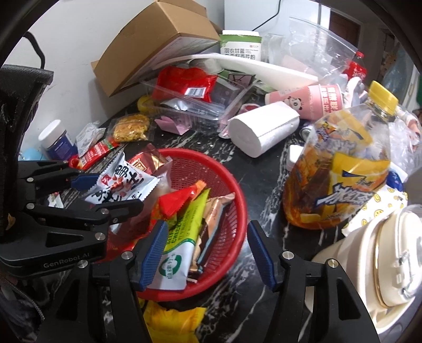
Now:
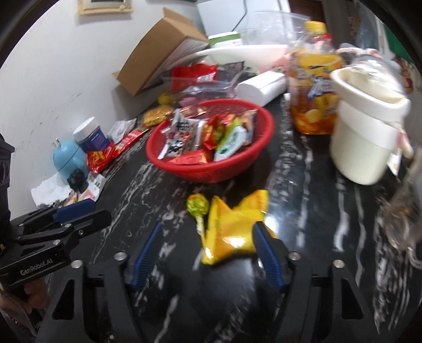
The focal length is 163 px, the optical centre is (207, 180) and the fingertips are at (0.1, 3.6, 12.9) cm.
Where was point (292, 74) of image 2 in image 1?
[310, 154]
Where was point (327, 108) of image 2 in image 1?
[332, 214]
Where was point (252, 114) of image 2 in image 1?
[223, 205]
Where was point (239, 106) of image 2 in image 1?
[214, 173]
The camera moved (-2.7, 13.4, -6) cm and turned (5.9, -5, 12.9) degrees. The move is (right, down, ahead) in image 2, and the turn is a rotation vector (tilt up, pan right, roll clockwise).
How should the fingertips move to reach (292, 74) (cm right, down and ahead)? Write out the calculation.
Match in image 1: (310, 154)
Lens distortion: too large to triangulate
Depth ~ 19.1 cm
Right of the camera ~ 13.4 cm
Down from the camera ~ -16.7 cm
Offset = (right, down, depth) - fingertips = (13.4, -16.7, 19.1) - (0.1, 3.6, 12.9) = (13.3, -20.3, 6.2) cm
Is that point where the fingertips would close? no
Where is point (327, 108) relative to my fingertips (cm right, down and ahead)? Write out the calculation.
Match in image 1: (332, 214)
Lens distortion: too large to triangulate
Depth ~ 18.7 cm
Right of the camera ~ 19.1 cm
Down from the camera ~ -11.5 cm
Offset = (right, down, depth) - fingertips = (19.1, -11.5, 18.7) - (0.1, 3.6, 12.9) = (19.0, -15.1, 5.8) cm
Is that point where the fingertips would close? no
